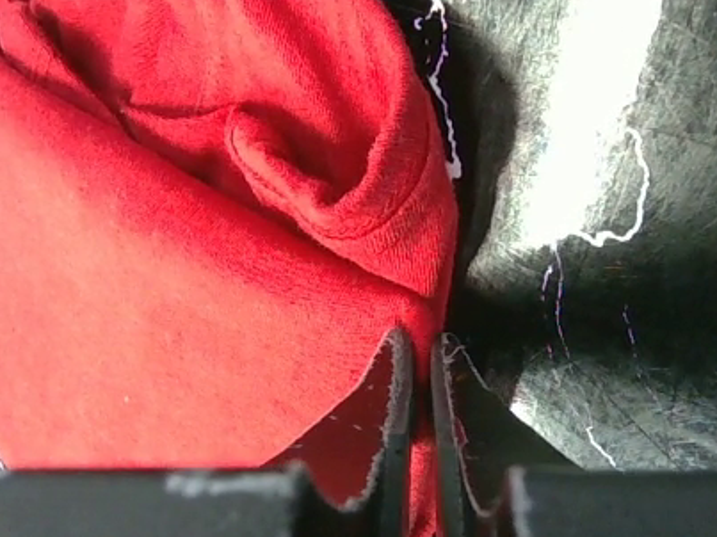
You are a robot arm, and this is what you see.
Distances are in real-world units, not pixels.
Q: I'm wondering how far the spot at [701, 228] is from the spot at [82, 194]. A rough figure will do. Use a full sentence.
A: The spot at [701, 228] lies at a distance from the spot at [82, 194] of about 0.15 m.
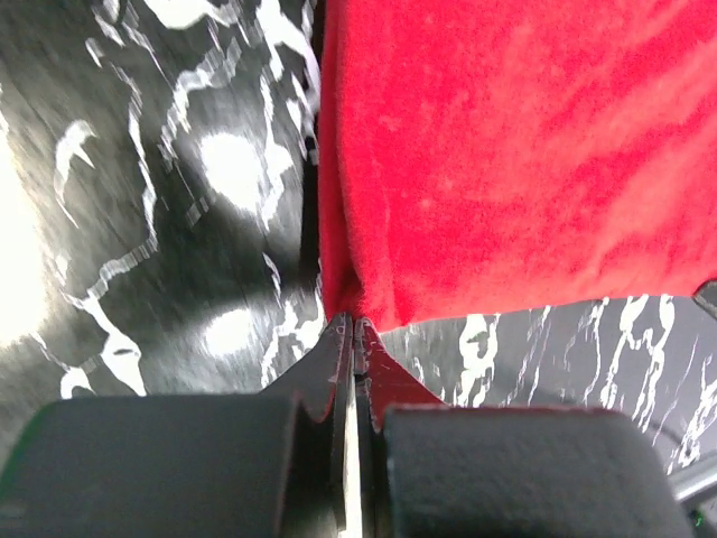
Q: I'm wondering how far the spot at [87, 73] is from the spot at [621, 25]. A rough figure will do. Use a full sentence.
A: The spot at [87, 73] lies at a distance from the spot at [621, 25] of about 0.20 m.
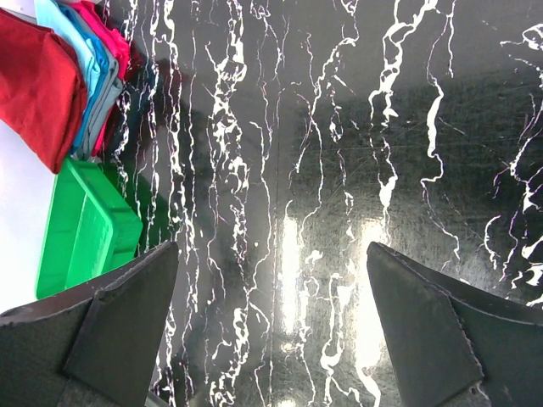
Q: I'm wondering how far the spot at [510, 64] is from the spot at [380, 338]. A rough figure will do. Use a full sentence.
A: The spot at [510, 64] lies at a distance from the spot at [380, 338] of about 0.24 m.
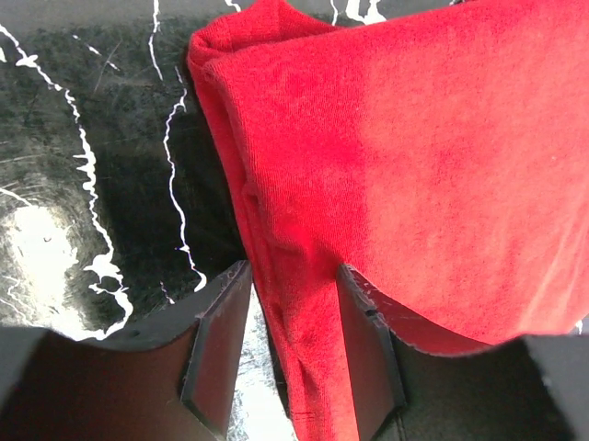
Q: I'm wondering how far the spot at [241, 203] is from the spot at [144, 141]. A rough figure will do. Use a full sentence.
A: The spot at [241, 203] lies at a distance from the spot at [144, 141] of about 0.04 m.
